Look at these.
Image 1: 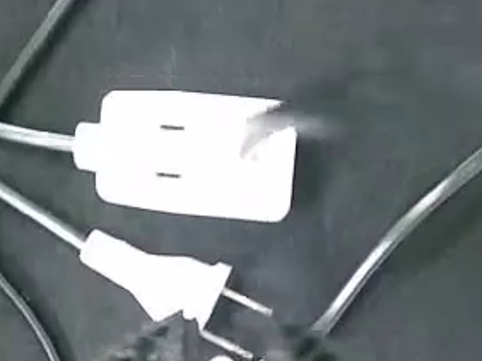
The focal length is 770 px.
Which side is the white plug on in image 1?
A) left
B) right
A

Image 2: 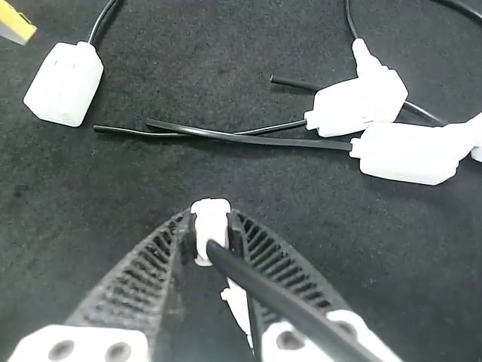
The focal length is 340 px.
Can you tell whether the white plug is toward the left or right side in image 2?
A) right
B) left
B

